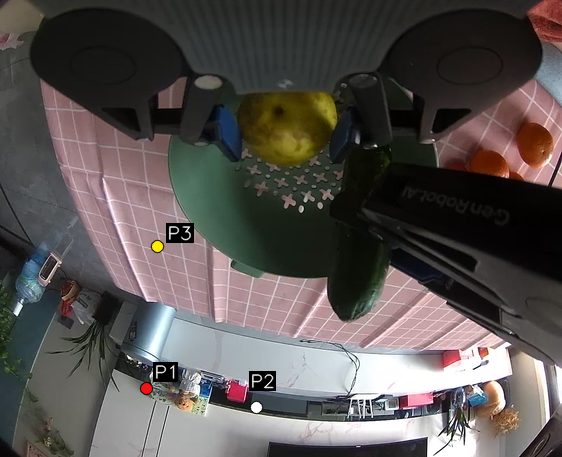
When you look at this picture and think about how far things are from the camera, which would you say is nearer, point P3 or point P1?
point P3
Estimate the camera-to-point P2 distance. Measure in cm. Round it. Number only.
150
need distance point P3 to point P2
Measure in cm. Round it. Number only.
170
